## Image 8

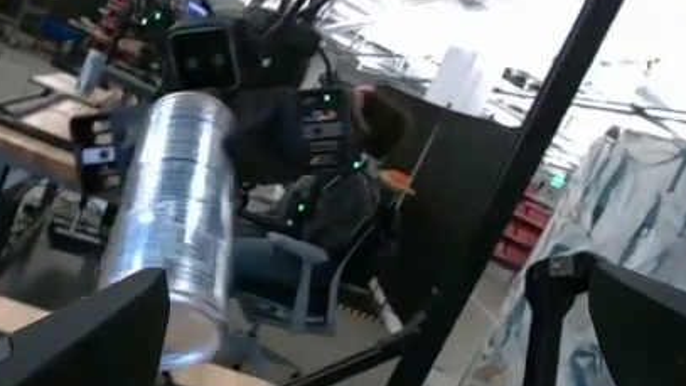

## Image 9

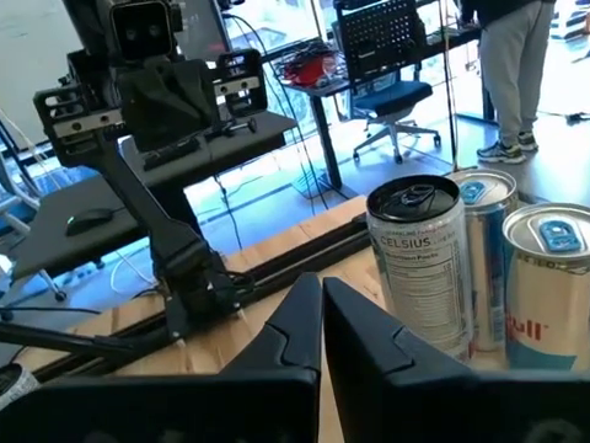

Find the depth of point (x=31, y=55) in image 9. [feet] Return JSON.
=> {"answer_ft": 8.3}
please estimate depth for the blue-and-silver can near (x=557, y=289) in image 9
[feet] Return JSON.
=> {"answer_ft": 0.7}
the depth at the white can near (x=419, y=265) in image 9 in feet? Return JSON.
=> {"answer_ft": 0.7}
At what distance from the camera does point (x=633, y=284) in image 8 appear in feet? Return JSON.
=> {"answer_ft": 0.3}
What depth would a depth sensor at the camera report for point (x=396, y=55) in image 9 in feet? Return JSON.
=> {"answer_ft": 7.5}
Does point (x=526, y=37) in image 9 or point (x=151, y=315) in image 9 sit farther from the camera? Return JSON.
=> {"answer": "point (x=526, y=37) in image 9"}
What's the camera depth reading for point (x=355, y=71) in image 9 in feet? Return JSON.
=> {"answer_ft": 7.3}
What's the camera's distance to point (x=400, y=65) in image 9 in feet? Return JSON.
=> {"answer_ft": 7.6}
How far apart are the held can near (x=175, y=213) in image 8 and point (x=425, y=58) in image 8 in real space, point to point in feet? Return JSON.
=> {"answer_ft": 17.1}
